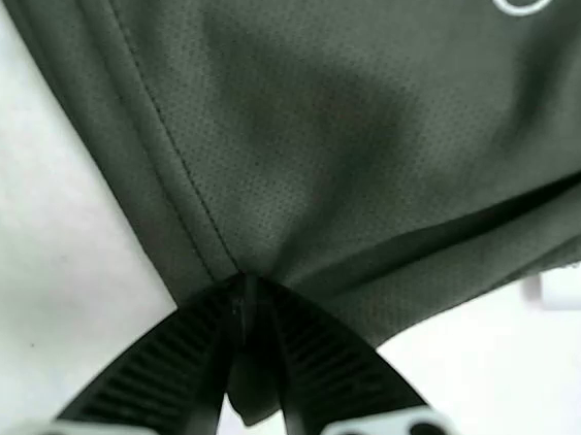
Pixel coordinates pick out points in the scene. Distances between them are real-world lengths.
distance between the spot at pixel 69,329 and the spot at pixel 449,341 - 10.3 cm
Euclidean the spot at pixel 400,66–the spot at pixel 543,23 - 3.1 cm
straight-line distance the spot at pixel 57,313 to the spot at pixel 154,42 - 7.6 cm
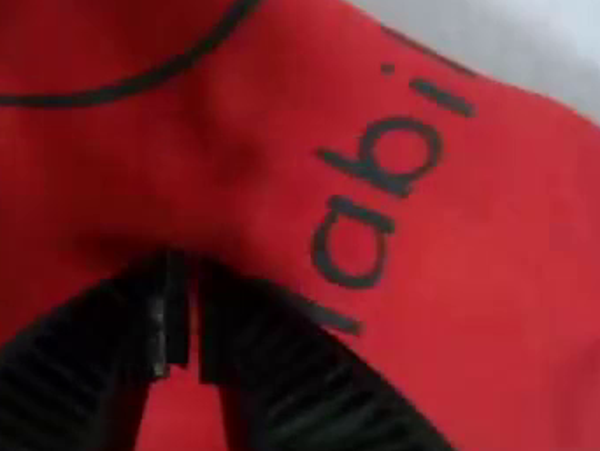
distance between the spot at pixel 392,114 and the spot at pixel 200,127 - 3.2 cm
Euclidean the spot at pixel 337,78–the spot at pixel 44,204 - 5.3 cm
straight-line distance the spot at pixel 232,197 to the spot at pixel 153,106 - 2.0 cm
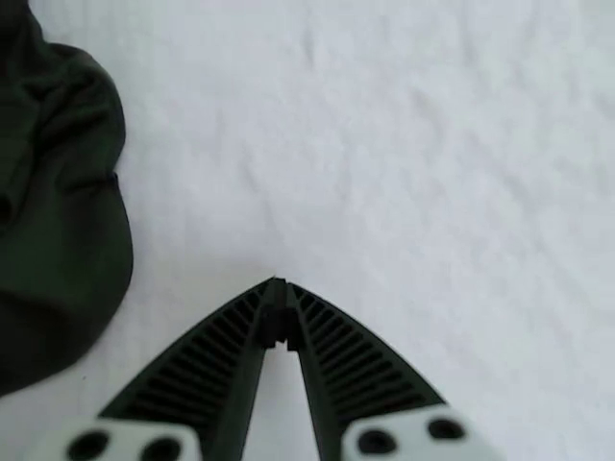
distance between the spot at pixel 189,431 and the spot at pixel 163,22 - 12.7 cm
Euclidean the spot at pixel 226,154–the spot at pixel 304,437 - 9.3 cm
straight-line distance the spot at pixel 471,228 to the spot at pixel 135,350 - 11.4 cm
